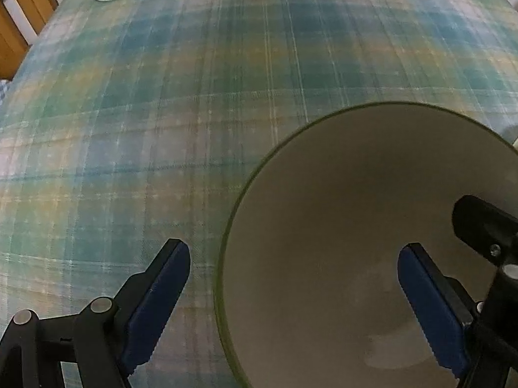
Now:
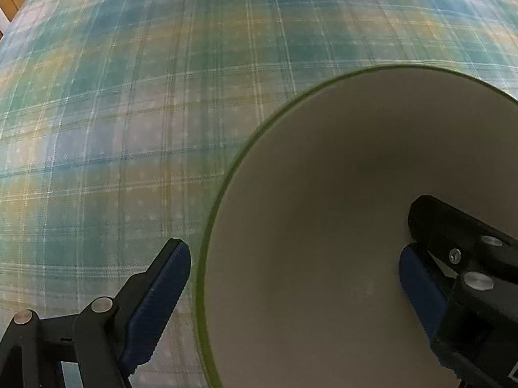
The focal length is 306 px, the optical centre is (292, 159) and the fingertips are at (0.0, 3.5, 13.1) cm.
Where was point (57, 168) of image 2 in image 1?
[89, 174]
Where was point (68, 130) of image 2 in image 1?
[99, 140]
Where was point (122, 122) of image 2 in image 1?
[150, 136]
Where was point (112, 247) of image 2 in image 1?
[137, 247]
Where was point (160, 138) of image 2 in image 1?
[186, 153]
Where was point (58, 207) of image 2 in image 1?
[88, 209]
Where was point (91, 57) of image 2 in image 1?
[120, 75]
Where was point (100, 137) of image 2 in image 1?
[129, 149]
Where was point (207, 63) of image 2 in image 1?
[229, 87]
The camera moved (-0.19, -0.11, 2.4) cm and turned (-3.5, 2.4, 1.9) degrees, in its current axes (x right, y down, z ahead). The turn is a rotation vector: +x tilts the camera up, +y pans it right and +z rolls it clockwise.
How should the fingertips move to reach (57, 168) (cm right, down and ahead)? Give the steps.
Match in image 1: (89, 174)
Lens distortion: too large to triangulate
Depth by eye ≈ 16.3 cm
Right of the camera ≈ -15.9 cm
Down from the camera ≈ 0.6 cm
Offset = (right, down, depth) − fingertips = (-15.9, 0.6, 16.3) − (0.0, 3.5, 13.1) = (-15.9, -2.9, 3.2) cm
Is that point where the fingertips would close? no
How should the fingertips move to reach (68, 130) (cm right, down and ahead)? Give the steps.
Match in image 1: (99, 140)
Lens distortion: too large to triangulate
Depth by eye ≈ 17.5 cm
Right of the camera ≈ -15.9 cm
Down from the camera ≈ -2.1 cm
Offset = (right, down, depth) − fingertips = (-15.9, -2.1, 17.5) − (0.0, 3.5, 13.1) = (-15.9, -5.6, 4.4) cm
Is that point where the fingertips would close? no
